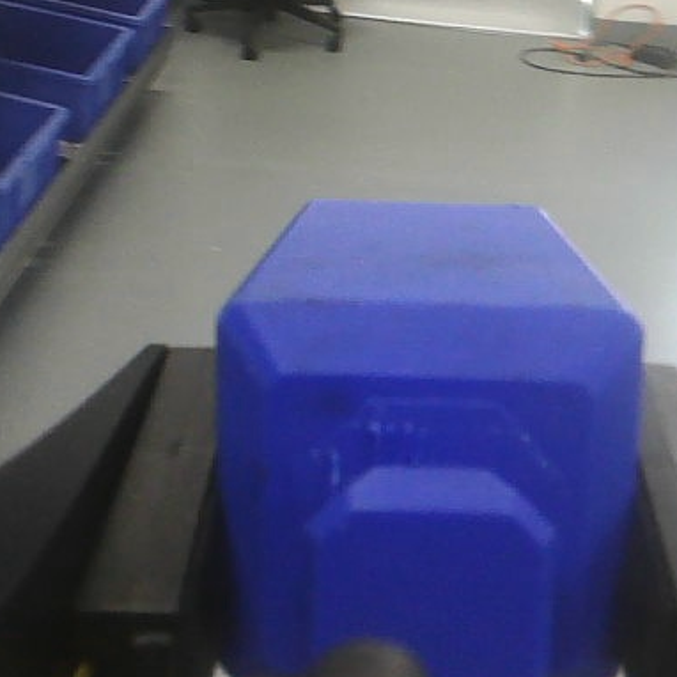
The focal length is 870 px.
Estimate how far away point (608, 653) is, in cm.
8.9
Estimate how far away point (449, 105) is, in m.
2.915
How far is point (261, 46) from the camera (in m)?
3.294
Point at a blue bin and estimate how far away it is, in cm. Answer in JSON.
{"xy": [429, 362], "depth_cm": 8.0}
